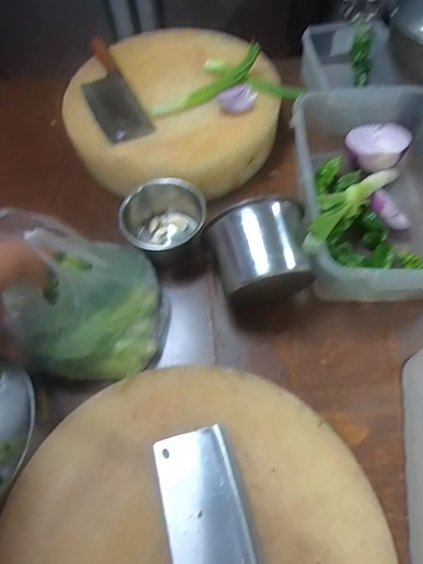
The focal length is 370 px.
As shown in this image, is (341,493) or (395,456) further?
(395,456)

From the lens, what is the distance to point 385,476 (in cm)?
46.8

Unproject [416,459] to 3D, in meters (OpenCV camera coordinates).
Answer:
(0.247, 0.214, 0.442)

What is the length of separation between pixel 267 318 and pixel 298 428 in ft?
0.598

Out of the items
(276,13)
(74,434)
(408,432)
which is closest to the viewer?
(74,434)

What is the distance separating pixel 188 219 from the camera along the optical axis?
2.172ft

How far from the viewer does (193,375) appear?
0.451 m

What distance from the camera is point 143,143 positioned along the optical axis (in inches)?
24.80

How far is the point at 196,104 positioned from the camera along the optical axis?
66.9 centimetres

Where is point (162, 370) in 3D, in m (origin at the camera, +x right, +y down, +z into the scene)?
(-0.060, 0.110, 0.454)

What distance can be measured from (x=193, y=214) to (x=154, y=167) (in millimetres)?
116

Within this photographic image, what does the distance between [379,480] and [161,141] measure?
23.45 inches

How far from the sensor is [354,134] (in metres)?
0.656

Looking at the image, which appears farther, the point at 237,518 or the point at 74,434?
the point at 74,434

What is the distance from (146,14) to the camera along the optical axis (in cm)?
123.1

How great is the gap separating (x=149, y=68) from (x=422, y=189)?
543 mm

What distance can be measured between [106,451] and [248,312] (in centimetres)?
27.4

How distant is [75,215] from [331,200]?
1.581ft

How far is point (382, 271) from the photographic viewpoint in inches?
18.51

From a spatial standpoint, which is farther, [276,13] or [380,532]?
[276,13]

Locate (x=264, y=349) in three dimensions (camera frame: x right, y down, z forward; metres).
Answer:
(0.079, 0.101, 0.547)

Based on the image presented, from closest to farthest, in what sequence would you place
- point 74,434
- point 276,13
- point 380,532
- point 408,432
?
point 380,532
point 74,434
point 408,432
point 276,13

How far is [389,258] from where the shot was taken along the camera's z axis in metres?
0.560
